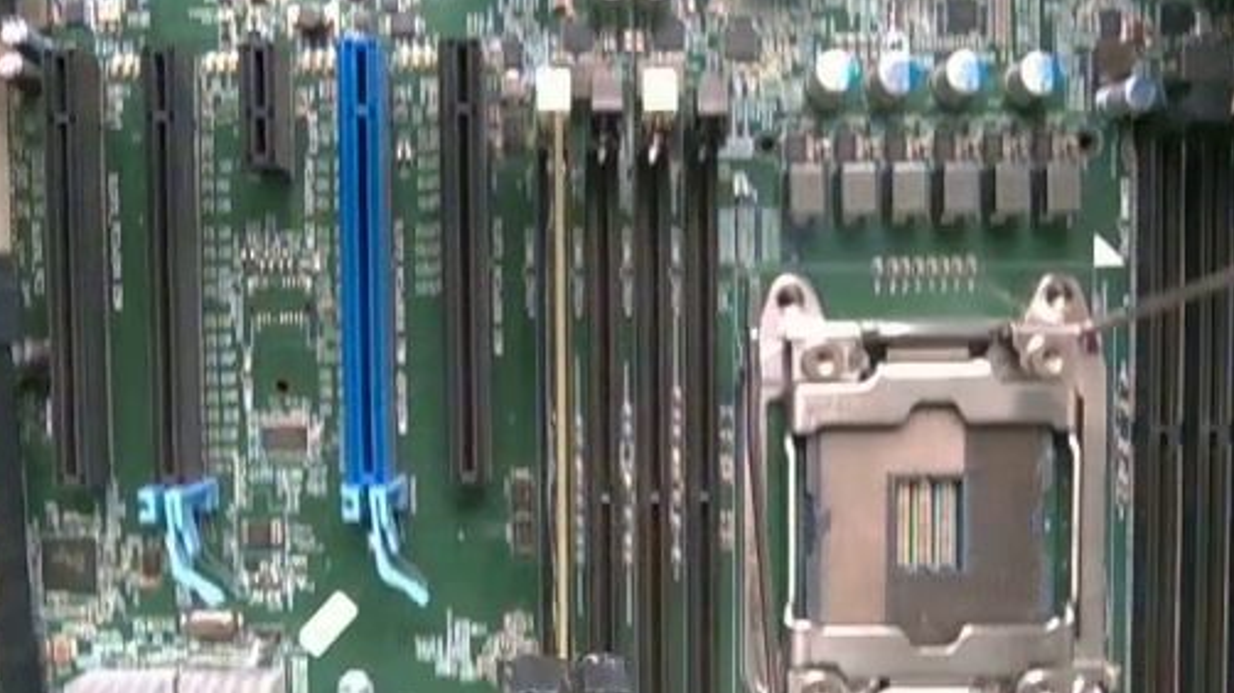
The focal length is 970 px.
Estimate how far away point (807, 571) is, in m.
0.201
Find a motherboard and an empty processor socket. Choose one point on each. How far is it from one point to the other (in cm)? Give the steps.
Motherboard: pixel (298, 269), depth: about 20.4 cm
Empty processor socket: pixel (925, 512), depth: about 20.0 cm
Gap across the image: about 14.0 cm
Depth gap = 20.4 - 20.0 = 0.4 cm
Straight-line distance = sqrt(gap across the image^2 + depth gap^2) = sqrt(14.0^2 + 0.4^2) = 14.0 cm
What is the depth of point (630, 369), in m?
0.201
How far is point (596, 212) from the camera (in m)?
0.199
